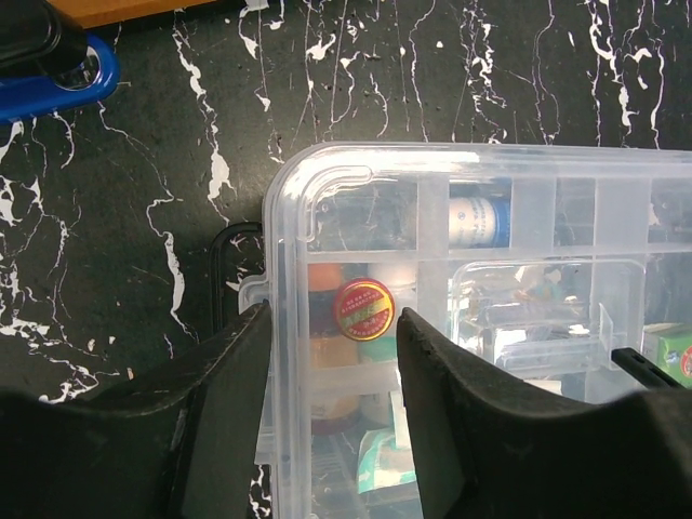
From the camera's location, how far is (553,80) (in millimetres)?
299

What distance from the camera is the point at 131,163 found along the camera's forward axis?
0.25 metres

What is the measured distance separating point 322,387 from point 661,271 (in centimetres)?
14.2

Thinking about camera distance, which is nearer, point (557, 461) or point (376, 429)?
point (557, 461)

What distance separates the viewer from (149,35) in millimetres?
242

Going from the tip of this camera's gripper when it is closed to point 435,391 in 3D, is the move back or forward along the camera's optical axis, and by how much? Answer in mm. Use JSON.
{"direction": "back", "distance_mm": 62}

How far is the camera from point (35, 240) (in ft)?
0.79

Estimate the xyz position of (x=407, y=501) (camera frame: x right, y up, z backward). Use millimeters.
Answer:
(26, -91, -160)

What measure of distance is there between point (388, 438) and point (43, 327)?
0.699 ft

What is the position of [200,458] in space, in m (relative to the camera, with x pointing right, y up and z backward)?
(-0.024, -0.034, -0.073)

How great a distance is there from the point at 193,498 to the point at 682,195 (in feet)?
0.66

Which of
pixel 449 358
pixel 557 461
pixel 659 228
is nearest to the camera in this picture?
pixel 557 461

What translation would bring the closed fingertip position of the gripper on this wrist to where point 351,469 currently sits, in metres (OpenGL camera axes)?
(0.007, -0.056, -0.004)

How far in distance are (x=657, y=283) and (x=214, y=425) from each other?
178 mm

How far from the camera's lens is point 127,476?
0.181 feet

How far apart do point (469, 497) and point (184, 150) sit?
0.788ft

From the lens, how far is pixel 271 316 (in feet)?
0.48

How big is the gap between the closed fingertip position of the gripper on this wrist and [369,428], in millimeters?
43

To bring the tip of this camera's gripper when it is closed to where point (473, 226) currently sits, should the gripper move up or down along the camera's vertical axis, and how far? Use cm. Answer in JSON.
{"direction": "up", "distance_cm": 3.1}

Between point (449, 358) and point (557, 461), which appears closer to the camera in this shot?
point (557, 461)

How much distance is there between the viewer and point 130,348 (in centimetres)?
25.7

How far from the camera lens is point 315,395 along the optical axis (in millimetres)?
145

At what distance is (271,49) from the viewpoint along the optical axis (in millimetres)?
257

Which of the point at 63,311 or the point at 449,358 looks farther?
the point at 63,311

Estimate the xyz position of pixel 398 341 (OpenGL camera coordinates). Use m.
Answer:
(0.019, -0.025, -0.136)

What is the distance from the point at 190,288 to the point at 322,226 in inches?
5.94

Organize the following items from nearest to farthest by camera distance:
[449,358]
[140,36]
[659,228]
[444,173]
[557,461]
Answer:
[557,461], [449,358], [444,173], [659,228], [140,36]
